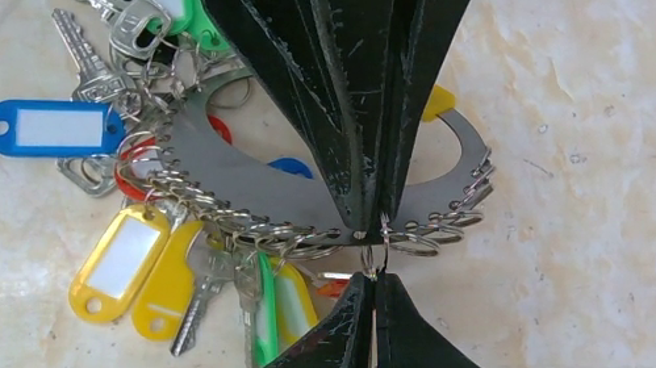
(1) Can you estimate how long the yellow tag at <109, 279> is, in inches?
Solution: around 1.9 inches
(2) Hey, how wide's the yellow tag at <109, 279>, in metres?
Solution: around 0.021 metres
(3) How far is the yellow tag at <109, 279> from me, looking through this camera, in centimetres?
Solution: around 19.6 centimetres
